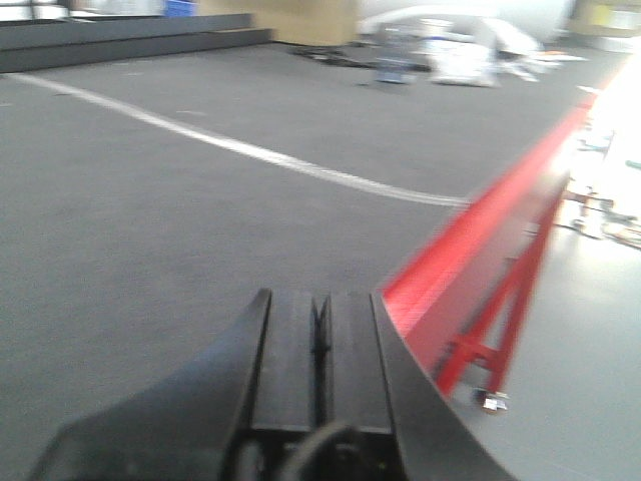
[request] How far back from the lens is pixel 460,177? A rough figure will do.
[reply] 0.57 m
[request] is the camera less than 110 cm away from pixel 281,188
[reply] yes
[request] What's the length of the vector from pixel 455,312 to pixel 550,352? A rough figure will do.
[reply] 1.30 m
